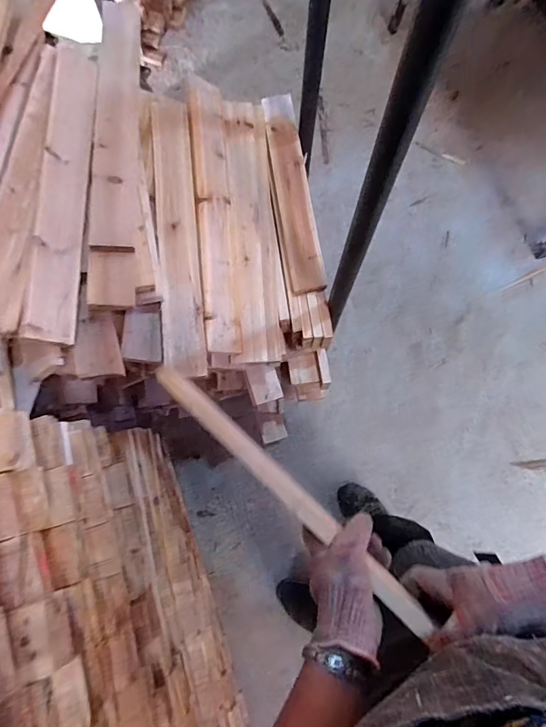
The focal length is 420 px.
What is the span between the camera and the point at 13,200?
1.900 feet

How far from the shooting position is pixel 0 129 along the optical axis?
1.959ft

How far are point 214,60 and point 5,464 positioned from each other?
1.811 metres

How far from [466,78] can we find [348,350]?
1165 millimetres

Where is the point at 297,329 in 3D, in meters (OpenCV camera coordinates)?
(0.045, -0.063, 0.774)

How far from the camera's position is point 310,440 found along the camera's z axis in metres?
1.310

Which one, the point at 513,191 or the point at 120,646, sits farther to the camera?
the point at 513,191

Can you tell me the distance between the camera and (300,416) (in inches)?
51.87

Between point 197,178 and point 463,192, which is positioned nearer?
point 197,178

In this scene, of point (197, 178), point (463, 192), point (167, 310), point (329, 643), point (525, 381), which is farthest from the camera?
point (463, 192)

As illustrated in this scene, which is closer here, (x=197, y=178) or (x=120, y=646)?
(x=120, y=646)

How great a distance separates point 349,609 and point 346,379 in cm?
97.8

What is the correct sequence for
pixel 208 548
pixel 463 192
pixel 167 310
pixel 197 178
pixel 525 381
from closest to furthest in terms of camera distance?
1. pixel 167 310
2. pixel 197 178
3. pixel 208 548
4. pixel 525 381
5. pixel 463 192

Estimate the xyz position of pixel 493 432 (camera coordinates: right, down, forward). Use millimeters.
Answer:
(687, 215, 1319)

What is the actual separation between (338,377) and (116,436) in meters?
0.789

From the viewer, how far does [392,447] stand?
130.4 cm

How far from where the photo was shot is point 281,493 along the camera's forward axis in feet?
1.591

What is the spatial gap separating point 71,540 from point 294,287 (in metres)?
0.529

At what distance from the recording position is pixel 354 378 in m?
1.342

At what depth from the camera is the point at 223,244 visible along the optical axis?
2.368 feet

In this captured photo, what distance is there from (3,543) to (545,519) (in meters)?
1.385

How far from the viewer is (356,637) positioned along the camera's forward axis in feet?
1.274

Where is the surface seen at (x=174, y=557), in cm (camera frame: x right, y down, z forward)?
(-18.3, 36.2, 78.7)
